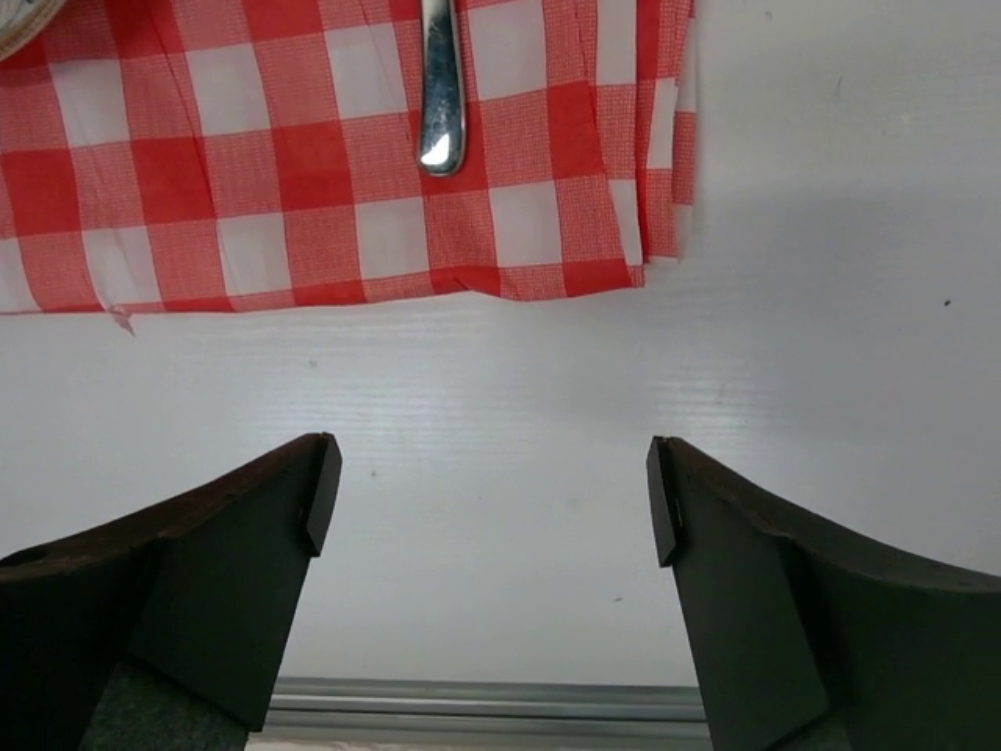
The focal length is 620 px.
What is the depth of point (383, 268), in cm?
23.7
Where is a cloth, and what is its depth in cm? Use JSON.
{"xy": [207, 155], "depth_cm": 24.0}
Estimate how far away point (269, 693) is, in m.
0.12
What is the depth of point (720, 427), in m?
0.28
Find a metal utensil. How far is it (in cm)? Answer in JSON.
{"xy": [443, 113], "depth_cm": 22.5}
